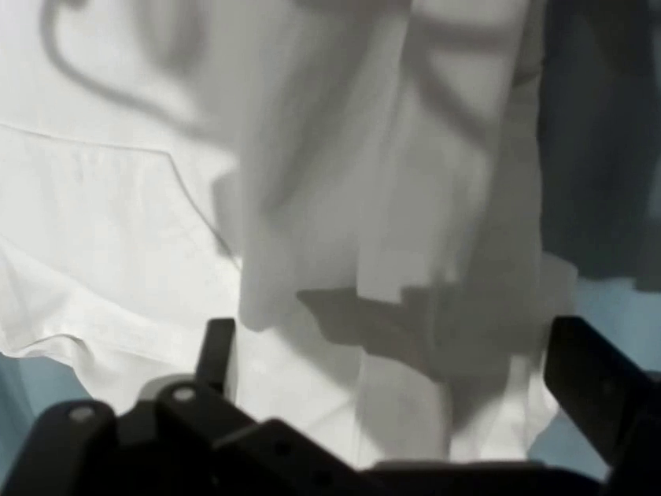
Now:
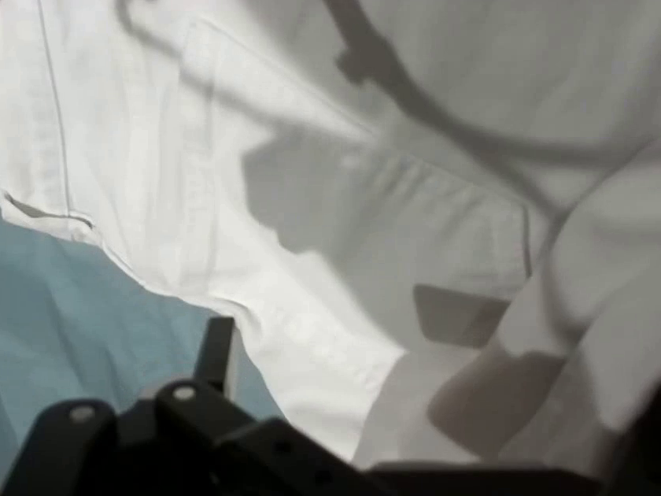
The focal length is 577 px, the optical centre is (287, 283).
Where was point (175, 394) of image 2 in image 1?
on the gripper
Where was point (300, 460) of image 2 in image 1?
on the gripper
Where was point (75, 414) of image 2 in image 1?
on the gripper
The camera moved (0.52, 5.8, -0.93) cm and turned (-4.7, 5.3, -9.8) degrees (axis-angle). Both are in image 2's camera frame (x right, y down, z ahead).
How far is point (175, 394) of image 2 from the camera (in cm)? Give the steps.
In image 1: it moves with the camera, so can't triangulate
Depth: about 11.4 cm
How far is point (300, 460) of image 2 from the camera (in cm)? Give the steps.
In image 1: it moves with the camera, so can't triangulate
Depth: about 8.9 cm
